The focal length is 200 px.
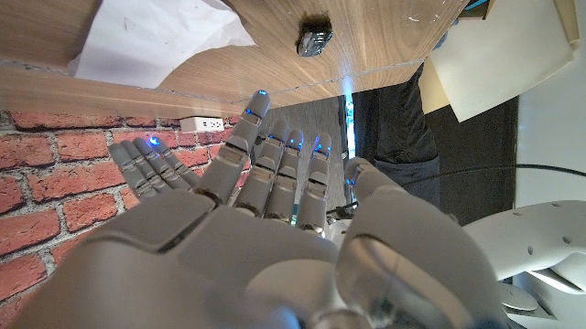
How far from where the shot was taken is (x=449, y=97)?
4.970 feet

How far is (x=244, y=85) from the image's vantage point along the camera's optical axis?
410mm

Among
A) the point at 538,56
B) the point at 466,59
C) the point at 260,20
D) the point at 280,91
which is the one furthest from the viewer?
the point at 466,59

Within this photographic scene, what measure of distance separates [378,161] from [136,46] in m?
1.317

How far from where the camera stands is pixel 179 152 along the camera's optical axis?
69.8cm

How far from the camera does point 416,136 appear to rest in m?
1.154

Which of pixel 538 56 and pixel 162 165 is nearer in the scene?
pixel 162 165

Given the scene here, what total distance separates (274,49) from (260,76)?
11.0 cm

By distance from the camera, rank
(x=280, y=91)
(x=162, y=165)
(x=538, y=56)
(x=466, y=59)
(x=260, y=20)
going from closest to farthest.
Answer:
1. (x=260, y=20)
2. (x=162, y=165)
3. (x=280, y=91)
4. (x=538, y=56)
5. (x=466, y=59)

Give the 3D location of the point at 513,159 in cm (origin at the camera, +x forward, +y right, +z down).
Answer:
(139.0, 148.0, -7.7)

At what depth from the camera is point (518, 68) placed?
125.1 centimetres

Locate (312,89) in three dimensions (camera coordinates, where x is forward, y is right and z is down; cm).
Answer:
(52.6, 4.2, -19.8)

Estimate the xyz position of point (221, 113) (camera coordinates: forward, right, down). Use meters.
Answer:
(0.713, -0.265, -0.188)

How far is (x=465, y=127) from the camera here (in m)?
1.533

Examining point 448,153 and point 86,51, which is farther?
point 448,153

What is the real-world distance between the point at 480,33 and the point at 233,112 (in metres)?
1.677

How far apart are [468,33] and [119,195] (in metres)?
2.038

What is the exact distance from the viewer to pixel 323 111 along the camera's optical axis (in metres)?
1.800

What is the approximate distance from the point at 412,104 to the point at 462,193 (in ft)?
3.188

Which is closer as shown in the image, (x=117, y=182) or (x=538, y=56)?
(x=117, y=182)

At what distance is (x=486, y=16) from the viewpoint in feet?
3.959

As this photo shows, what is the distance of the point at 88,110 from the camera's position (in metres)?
0.433

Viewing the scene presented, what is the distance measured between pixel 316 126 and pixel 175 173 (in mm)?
1609
